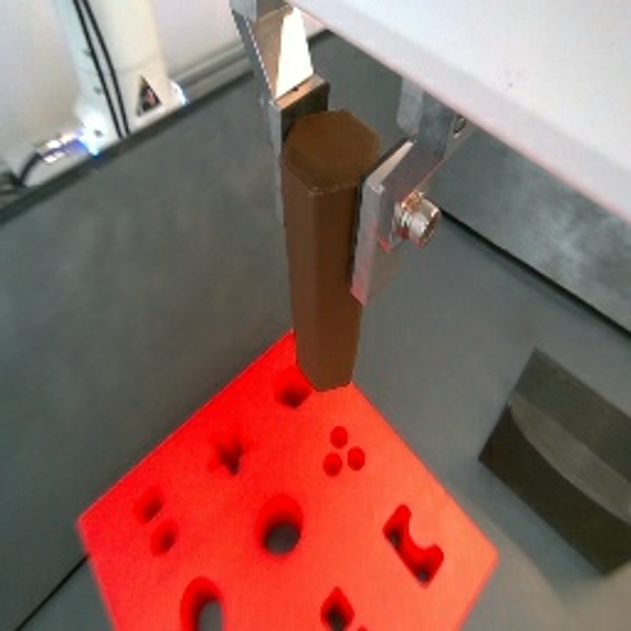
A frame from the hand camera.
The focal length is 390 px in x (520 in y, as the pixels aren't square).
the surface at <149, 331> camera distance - 359 millimeters
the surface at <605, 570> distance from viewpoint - 322 millimeters
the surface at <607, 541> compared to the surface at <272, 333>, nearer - The surface at <607, 541>
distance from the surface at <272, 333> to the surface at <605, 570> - 340 millimeters
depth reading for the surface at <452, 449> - 381 millimeters
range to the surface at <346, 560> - 284 millimeters
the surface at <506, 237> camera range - 510 millimeters
